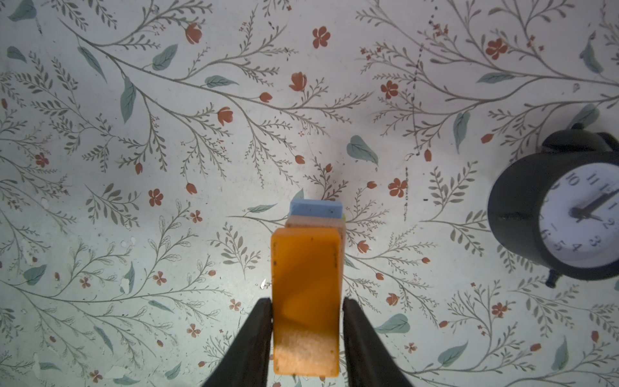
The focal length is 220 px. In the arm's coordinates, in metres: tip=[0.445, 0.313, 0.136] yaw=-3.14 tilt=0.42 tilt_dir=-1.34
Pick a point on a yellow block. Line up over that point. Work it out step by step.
Yellow block: pixel (306, 258)
Going straight down, the gripper lands at: (305, 312)
Offset right in the image ≈ 0.001 m
Offset up in the image ≈ 0.024 m
Image right, in the arm's axes = (cos(yaw), sin(yaw)) = (cos(-3.14), sin(-3.14)) = (-1.000, -0.002)
Image up, in the arm's axes = (-sin(yaw), cos(yaw)) = (0.002, -1.000)
Move = offset right × image right + offset up × image up = 0.001 × (-1.000, -0.002) + 0.024 × (0.002, -1.000) = (-0.001, -0.024) m
Goal = tip + move = (0.445, 0.313) + (-0.001, -0.024) = (0.444, 0.289) m
Distance to move = √((-0.001)² + (-0.024)²) = 0.024 m
Lined up before the move (within 0.02 m)? 0.024 ≥ 0.02, so no
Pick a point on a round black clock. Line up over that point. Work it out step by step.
Round black clock: pixel (553, 204)
Going straight down, the gripper lands at: (305, 312)
Offset right in the image ≈ 0.179 m
Offset up in the image ≈ 0.035 m
Image right, in the arm's axes = (cos(yaw), sin(yaw)) = (cos(-3.14), sin(-3.14)) = (-1.000, -0.002)
Image up, in the arm's axes = (-sin(yaw), cos(yaw)) = (0.002, -1.000)
Move = offset right × image right + offset up × image up = 0.179 × (-1.000, -0.002) + 0.035 × (0.002, -1.000) = (-0.179, -0.035) m
Goal = tip + move = (0.445, 0.313) + (-0.179, -0.035) = (0.266, 0.278) m
Distance to move = √((-0.179)² + (-0.035)²) = 0.182 m
Lined up before the move (within 0.02 m)? 0.182 ≥ 0.02, so no
